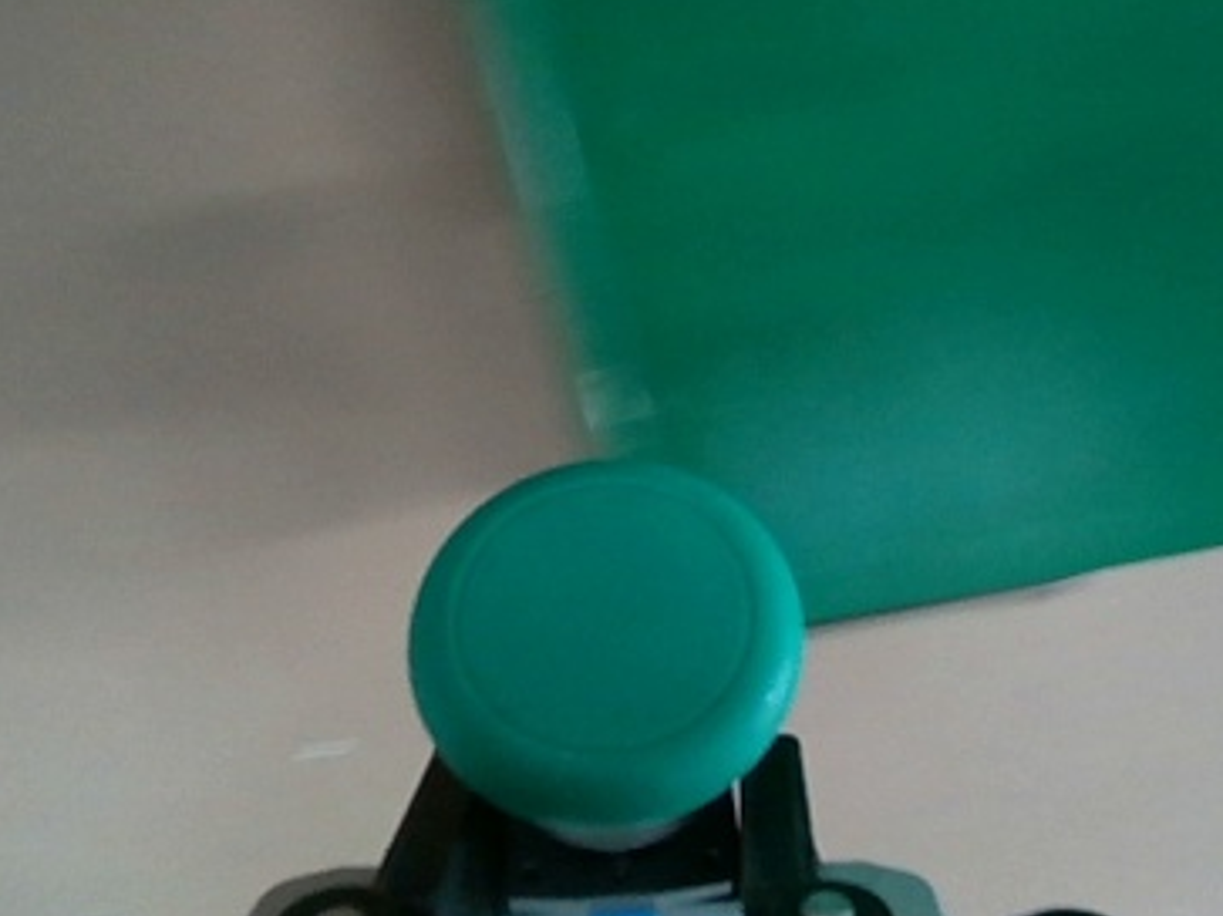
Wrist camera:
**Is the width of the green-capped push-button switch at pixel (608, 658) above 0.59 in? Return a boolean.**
true

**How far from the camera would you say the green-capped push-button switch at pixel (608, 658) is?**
12 cm

